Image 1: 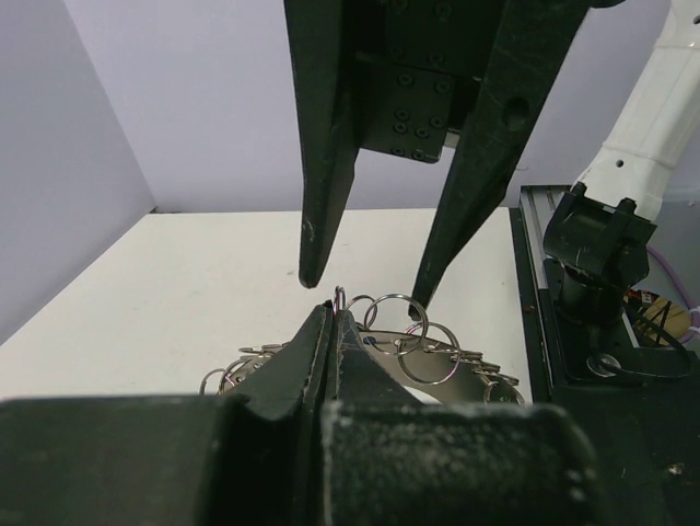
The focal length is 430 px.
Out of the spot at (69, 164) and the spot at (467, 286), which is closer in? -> the spot at (467, 286)
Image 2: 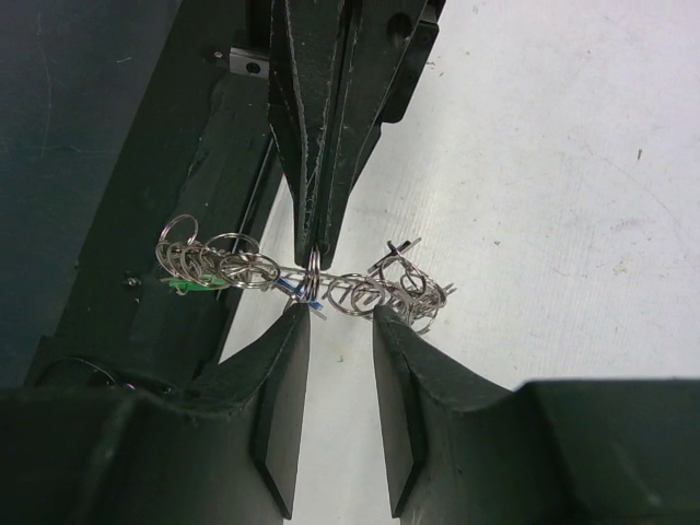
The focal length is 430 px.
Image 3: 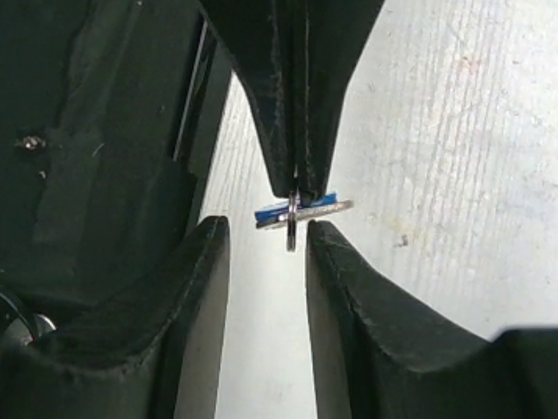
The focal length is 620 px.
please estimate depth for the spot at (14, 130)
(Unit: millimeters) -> 338 mm
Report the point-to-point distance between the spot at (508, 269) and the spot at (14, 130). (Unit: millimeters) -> 274 mm
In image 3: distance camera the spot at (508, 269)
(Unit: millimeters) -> 312 mm
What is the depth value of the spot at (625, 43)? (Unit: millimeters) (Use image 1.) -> 572 mm
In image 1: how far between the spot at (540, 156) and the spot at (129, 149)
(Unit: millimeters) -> 767 mm
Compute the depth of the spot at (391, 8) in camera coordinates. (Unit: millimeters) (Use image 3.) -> 328 mm
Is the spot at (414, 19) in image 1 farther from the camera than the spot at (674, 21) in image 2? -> no
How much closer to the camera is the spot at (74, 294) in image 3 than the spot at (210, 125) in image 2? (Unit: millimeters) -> 103 mm
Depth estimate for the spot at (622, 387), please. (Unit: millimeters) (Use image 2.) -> 34 mm
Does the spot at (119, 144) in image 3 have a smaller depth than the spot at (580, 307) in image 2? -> yes
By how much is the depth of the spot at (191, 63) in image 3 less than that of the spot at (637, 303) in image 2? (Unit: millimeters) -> 86 mm
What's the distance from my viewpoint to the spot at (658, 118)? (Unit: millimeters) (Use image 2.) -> 453 mm
